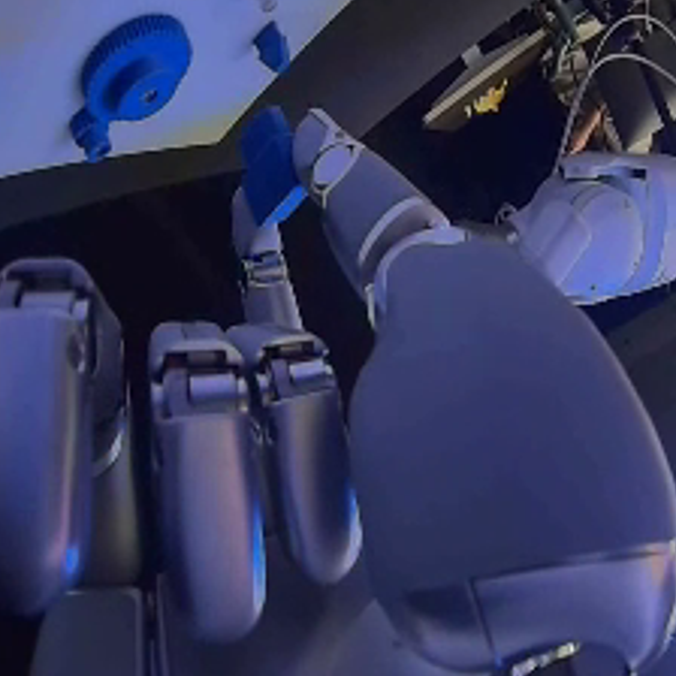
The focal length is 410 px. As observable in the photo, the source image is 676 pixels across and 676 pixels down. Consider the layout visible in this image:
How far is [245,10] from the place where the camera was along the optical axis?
0.675ft

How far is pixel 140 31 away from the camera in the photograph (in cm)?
15.8

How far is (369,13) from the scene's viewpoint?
0.301 meters

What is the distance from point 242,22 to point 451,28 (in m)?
0.350

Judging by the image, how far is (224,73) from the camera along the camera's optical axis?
256 millimetres

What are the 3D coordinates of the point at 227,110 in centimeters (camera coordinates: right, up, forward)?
(-9.5, 15.1, 31.2)

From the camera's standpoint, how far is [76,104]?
17.9 centimetres

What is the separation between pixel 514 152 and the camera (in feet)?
7.478

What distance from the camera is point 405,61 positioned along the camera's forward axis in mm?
473

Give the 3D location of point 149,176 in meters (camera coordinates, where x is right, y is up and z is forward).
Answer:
(-0.175, 0.115, 0.340)

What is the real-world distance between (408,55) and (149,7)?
390 millimetres

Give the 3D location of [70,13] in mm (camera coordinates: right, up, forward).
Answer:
(-115, 105, 127)

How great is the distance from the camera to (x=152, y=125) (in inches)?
10.05

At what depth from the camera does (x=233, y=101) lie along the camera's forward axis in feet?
1.000
